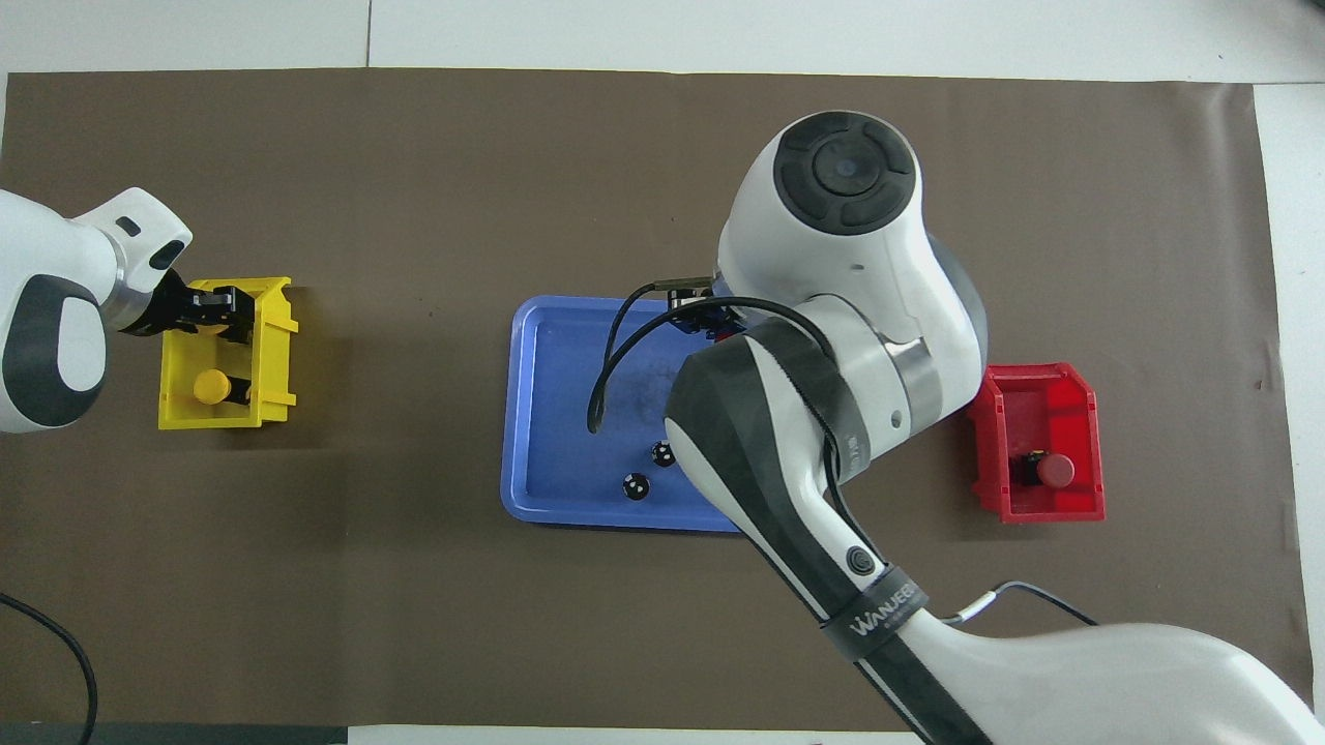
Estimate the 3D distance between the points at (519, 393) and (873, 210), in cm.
57.3
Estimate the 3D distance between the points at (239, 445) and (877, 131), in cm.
81.3
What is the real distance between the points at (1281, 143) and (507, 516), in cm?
106.1
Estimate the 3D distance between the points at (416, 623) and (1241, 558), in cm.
96.9
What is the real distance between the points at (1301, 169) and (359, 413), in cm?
119.9
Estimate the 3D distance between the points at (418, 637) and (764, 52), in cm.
83.1
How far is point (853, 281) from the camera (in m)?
0.356
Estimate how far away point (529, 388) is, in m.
0.844
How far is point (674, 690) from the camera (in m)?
0.815
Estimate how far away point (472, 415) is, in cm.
84.9
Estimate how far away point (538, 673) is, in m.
0.816
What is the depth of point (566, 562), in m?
0.837
